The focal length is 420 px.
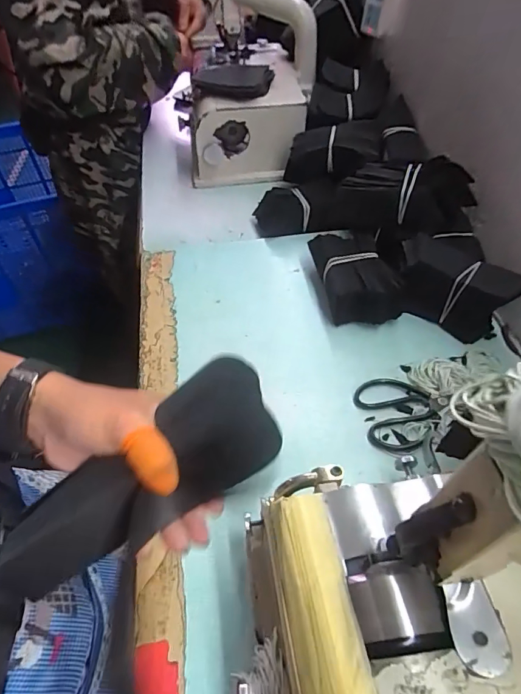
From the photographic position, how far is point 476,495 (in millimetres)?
204

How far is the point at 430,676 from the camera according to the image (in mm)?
250

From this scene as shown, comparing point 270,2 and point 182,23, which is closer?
point 270,2

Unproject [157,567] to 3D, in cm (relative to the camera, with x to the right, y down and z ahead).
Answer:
(-10.9, 23.3, 41.8)

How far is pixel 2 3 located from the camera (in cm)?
76.9

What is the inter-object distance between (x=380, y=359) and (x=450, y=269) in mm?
154

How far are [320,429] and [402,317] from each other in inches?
9.21

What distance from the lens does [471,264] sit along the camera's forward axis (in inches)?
24.13

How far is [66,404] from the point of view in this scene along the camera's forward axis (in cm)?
26.0

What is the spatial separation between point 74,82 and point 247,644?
95.4 centimetres

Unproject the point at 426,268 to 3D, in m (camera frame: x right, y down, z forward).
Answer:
(0.230, -0.106, 0.615)

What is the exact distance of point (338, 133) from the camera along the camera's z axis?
0.84m

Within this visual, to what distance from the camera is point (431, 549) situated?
0.793ft

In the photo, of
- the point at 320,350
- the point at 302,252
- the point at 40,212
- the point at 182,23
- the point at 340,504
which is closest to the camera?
the point at 340,504

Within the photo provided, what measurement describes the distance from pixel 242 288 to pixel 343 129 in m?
0.39

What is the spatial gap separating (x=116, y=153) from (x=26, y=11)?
30.3 cm

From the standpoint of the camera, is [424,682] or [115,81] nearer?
[424,682]

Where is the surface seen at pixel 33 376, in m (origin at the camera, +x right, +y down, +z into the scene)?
(-0.147, 0.020, 0.267)

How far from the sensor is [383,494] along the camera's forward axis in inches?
13.07

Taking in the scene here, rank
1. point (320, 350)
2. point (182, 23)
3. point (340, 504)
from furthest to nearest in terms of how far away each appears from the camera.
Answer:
1. point (182, 23)
2. point (320, 350)
3. point (340, 504)

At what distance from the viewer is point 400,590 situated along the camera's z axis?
28.1 cm

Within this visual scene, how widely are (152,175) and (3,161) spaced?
4.155 feet

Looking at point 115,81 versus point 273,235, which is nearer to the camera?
point 273,235
